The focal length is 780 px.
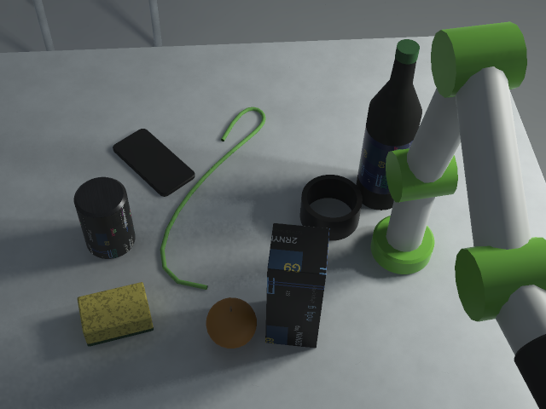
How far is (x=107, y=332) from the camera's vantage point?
105.6 cm

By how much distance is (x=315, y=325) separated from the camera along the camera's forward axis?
40.38 inches

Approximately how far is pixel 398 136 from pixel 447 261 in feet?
0.70

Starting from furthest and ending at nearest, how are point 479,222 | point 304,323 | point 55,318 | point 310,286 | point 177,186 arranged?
point 177,186 > point 55,318 > point 304,323 > point 310,286 > point 479,222

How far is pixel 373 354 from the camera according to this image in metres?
1.07

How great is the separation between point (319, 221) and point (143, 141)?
1.125 ft

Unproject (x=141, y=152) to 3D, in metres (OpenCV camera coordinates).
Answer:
(-0.217, -0.085, 1.282)

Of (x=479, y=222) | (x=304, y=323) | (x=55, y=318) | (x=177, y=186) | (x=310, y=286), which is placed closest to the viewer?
(x=479, y=222)

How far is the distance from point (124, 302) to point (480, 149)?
0.55m

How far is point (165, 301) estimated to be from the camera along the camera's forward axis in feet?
3.67

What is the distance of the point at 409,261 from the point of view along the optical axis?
3.701 ft

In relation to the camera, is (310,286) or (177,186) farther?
(177,186)

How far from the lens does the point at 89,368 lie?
1.05 meters

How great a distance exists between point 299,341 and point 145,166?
401 millimetres

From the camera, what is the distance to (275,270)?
93.3 centimetres

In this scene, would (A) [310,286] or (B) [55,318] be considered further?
(B) [55,318]

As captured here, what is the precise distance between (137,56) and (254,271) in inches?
20.54

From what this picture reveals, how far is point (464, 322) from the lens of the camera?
3.629 feet

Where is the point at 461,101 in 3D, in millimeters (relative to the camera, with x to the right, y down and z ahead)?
(191, -104, 785)

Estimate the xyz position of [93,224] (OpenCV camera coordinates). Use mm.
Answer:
(-252, 28, 1089)

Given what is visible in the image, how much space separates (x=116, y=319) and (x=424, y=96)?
2.246 ft

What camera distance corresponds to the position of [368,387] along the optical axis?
1042 millimetres

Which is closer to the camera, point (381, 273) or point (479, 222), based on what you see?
point (479, 222)
